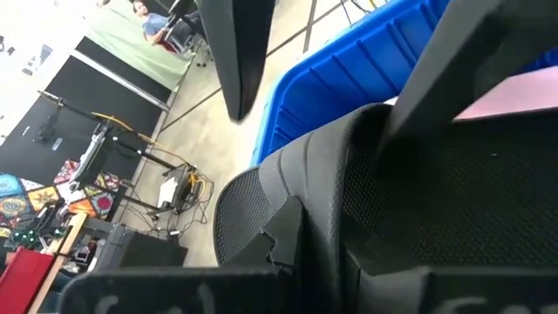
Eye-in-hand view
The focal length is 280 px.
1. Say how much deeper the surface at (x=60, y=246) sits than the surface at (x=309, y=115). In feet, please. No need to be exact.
6
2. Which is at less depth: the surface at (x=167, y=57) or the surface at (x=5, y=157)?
surface at (x=5, y=157)
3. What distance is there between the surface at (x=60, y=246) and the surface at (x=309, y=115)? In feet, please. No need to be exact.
8
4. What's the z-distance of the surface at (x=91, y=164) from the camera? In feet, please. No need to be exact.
8
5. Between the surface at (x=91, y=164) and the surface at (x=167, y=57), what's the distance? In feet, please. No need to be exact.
11
